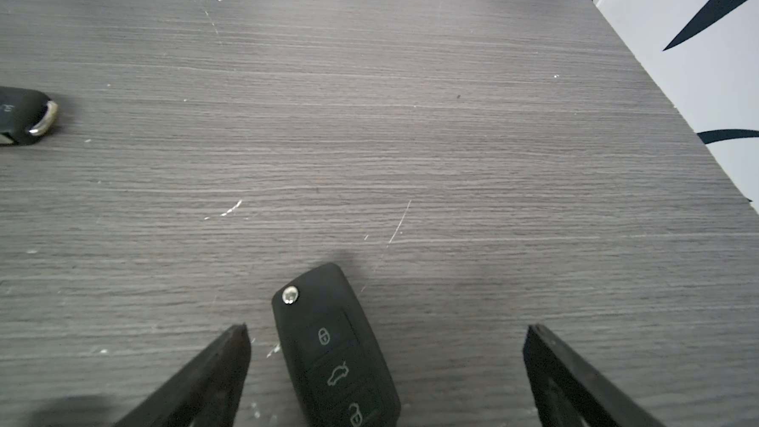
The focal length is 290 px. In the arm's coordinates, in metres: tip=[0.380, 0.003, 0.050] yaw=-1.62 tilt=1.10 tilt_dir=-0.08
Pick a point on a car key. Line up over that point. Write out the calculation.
Car key: pixel (335, 361)
Spot straight below the gripper: (393, 354)
Offset right in the image ~ -0.023 m
Offset up in the image ~ -0.005 m
Image right, in the arm's axes = (cos(yaw), sin(yaw)) = (cos(-1.62), sin(-1.62)) = (-0.049, -0.999)
Image up, in the arm's axes = (-sin(yaw), cos(yaw)) = (0.999, -0.049)
Move = offset right * image right + offset up * image up = -0.023 * (-0.049, -0.999) + (-0.005) * (0.999, -0.049) = (-0.004, 0.023) m
Goal = tip + move = (0.380, 0.003) + (-0.004, 0.023) = (0.376, 0.026) m
Length of the move = sqrt((-0.004)**2 + 0.023**2) = 0.023 m
Already lined up (within 0.02 m)? 0.023 >= 0.02, so no
